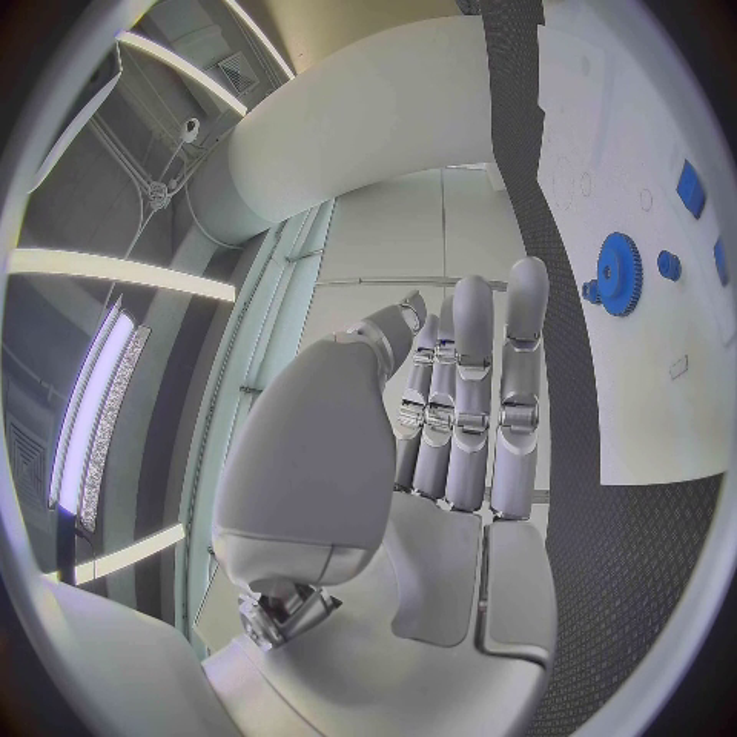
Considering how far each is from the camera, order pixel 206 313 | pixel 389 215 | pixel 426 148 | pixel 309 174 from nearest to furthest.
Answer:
pixel 426 148, pixel 309 174, pixel 389 215, pixel 206 313

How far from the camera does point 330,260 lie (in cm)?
136.4

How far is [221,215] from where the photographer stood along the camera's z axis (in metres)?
1.347

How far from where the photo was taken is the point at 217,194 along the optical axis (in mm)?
1189

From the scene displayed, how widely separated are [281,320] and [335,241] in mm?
734

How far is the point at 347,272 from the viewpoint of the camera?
128.8cm

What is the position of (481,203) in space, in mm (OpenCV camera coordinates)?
(691, -852, 1069)

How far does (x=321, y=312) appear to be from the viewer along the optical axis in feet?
4.234

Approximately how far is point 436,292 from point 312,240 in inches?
51.84

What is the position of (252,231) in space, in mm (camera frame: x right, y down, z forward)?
(-1005, -943, 1452)

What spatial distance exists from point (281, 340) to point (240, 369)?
0.494 m

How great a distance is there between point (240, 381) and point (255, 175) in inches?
54.89

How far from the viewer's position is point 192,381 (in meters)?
1.589

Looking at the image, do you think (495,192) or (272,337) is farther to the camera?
(272,337)

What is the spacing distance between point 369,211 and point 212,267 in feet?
4.971

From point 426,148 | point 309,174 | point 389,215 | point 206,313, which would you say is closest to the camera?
point 426,148

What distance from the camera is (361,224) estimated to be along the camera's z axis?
1.342 meters

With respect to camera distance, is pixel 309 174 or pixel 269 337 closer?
pixel 309 174

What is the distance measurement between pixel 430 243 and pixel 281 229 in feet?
4.691

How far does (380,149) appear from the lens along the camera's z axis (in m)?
0.821

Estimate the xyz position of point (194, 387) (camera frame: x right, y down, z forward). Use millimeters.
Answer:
(-1671, 124, 1558)

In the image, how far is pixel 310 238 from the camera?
1.796 meters

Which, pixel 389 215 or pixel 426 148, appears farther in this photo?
pixel 389 215
